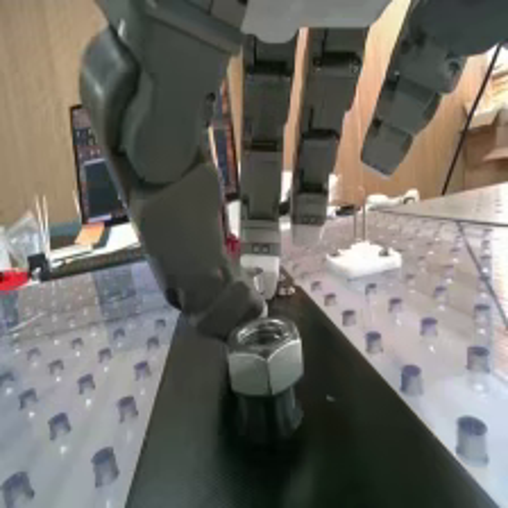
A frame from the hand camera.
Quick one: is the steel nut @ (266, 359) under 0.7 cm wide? Nope
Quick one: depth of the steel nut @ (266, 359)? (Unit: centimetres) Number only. 7.3
